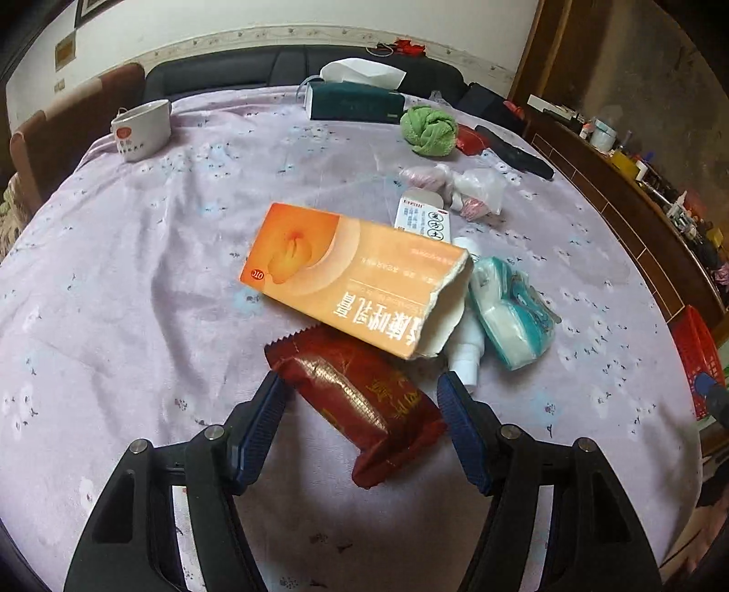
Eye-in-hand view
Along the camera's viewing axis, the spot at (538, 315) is 12.2cm out.
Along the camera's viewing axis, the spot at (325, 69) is 32.6cm out.
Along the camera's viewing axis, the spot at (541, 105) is 80.8cm out.
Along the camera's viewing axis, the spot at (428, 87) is 108.6cm out.
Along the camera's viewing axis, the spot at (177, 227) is 16.9cm out.
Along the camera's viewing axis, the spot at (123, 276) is 13.8cm out.
